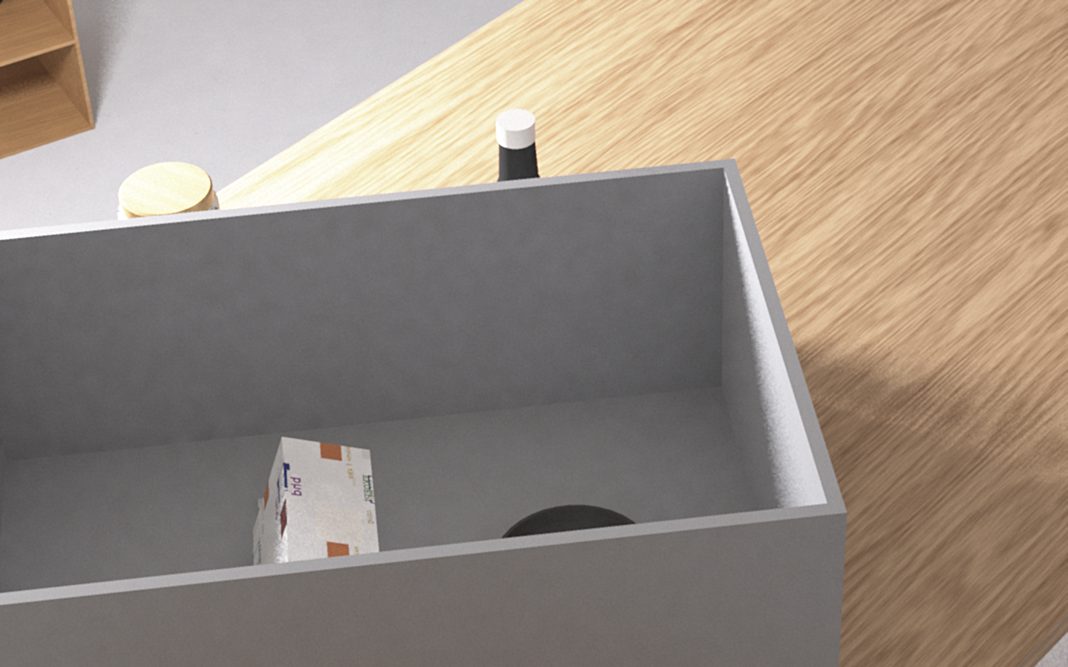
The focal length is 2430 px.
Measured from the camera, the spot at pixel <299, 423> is 6 ft away.
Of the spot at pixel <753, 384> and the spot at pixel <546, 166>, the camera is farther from the spot at pixel <546, 166>.
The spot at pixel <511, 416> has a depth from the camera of 6 ft.
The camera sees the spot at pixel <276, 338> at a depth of 6 ft.
